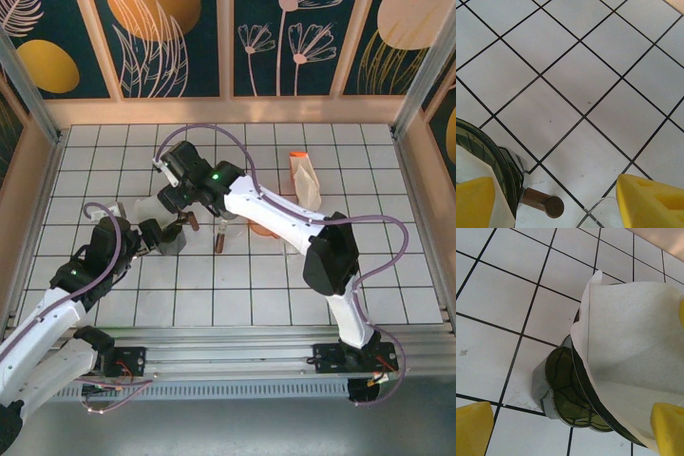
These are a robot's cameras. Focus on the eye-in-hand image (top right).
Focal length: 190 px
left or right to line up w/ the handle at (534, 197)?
Left, that's it.
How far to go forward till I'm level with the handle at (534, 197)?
It's 0.06 meters.
